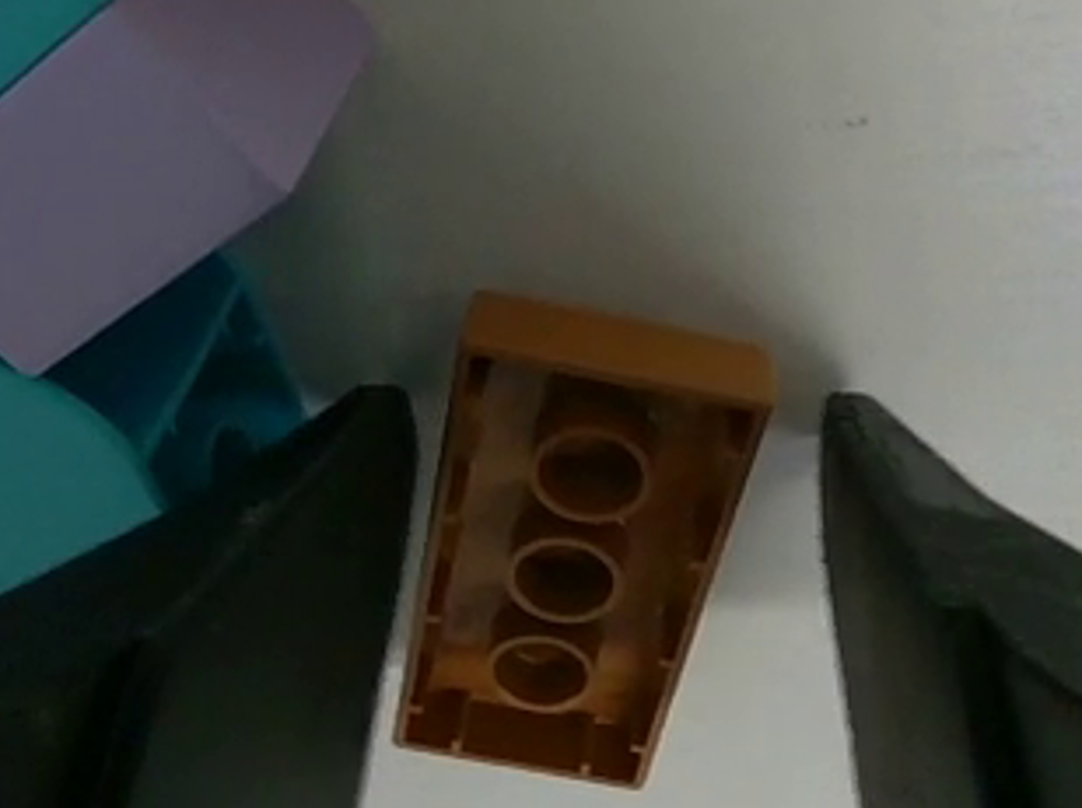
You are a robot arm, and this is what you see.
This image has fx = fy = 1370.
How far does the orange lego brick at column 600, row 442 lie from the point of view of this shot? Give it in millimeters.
Around 148 millimeters.
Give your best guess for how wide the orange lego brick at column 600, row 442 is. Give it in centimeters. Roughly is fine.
Around 3 centimeters.
